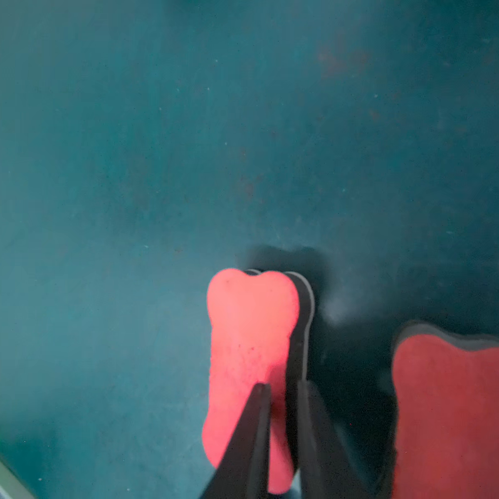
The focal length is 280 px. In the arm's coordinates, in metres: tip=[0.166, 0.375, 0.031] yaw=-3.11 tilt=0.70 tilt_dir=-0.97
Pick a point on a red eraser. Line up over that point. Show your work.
Red eraser: at (248, 345)
Going straight down, the gripper lands at: (285, 407)
Error right in the image ≈ -0.012 m
Error up in the image ≈ 0.018 m
Image right, in the arm's axes = (cos(yaw), sin(yaw)) = (cos(-3.11), sin(-3.11)) = (-1.000, -0.032)
Image up, in the arm's axes = (-sin(yaw), cos(yaw)) = (0.032, -1.000)
Move = error right × image right + error up × image up = -0.012 × (-1.000, -0.032) + 0.018 × (0.032, -1.000) = (0.013, -0.018) m
New position = tip + move = (0.166, 0.375) + (0.013, -0.018) = (0.179, 0.357) m
Distance to move = √(0.013² + (-0.018)²) = 0.022 m
Lined up before moving (within 0.02 m)? 0.022 ≥ 0.02, so no
